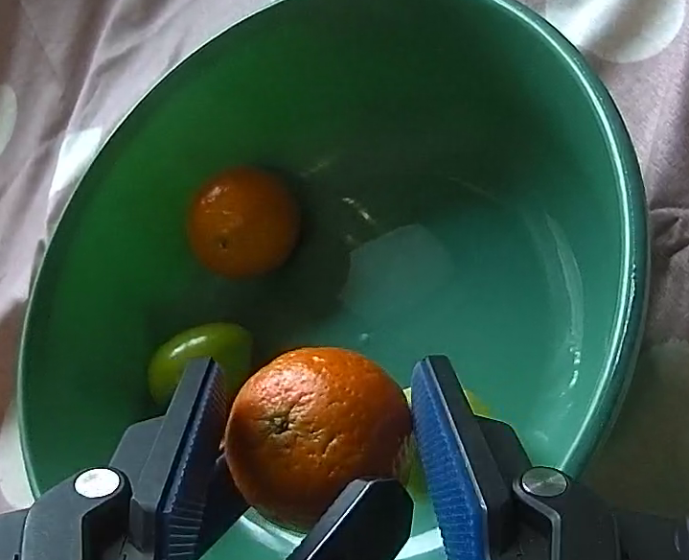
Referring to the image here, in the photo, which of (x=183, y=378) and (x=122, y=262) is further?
(x=122, y=262)

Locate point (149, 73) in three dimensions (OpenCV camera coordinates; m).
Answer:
(-0.129, -0.134, 0.358)

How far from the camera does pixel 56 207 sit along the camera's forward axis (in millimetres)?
302

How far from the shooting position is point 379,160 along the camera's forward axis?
0.738ft

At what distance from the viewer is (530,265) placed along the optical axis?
0.185m

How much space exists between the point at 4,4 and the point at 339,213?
41.2 centimetres

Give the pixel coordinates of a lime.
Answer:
(192, 347)

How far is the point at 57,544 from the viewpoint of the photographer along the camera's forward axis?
0.065 m

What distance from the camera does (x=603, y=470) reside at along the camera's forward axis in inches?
5.94

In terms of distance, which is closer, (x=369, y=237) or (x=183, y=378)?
(x=183, y=378)

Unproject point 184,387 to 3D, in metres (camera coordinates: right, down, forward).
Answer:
(-0.030, 0.021, 0.107)

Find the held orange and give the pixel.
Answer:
(316,436)

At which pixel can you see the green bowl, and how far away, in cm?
[608, 136], 11.1 cm

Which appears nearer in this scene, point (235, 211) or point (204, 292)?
point (235, 211)

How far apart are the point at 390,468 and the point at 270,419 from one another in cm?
2.5

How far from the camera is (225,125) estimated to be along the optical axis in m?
0.223

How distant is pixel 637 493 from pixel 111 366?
0.190 m

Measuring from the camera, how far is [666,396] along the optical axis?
0.148m

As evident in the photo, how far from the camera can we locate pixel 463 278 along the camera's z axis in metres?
0.202

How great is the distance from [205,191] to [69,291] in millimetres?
67
